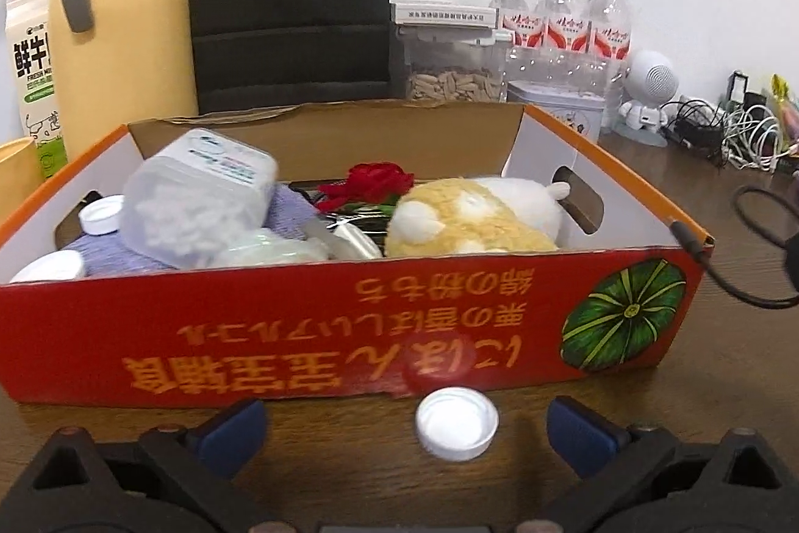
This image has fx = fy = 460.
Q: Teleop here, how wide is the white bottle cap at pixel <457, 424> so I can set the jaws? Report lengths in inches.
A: Around 1.2 inches.
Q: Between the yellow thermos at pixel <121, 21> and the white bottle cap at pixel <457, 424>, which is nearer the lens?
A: The white bottle cap.
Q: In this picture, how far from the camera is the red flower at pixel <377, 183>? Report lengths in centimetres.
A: Around 24.0 centimetres.
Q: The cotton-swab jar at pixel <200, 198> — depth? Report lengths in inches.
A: Around 7.3 inches.
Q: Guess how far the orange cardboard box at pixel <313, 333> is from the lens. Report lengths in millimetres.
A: Around 151 millimetres.
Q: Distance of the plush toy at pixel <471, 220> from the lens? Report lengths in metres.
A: Around 0.199 metres.
